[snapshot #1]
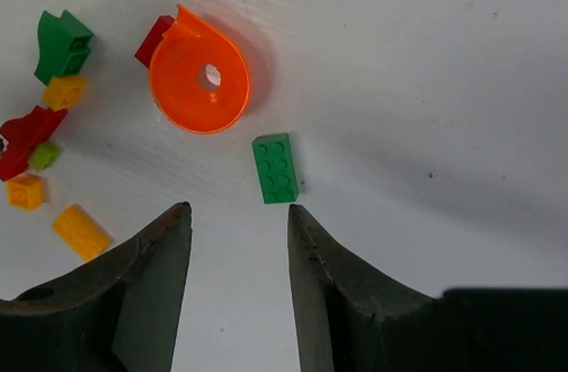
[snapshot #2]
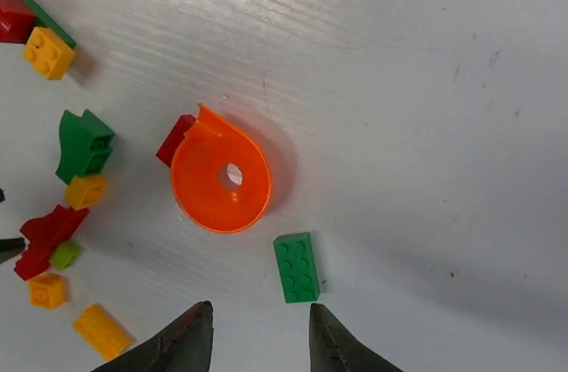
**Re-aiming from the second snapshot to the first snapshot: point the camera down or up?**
down

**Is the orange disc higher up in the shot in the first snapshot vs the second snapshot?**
yes

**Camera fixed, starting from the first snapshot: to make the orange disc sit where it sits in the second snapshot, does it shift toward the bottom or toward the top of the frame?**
toward the bottom

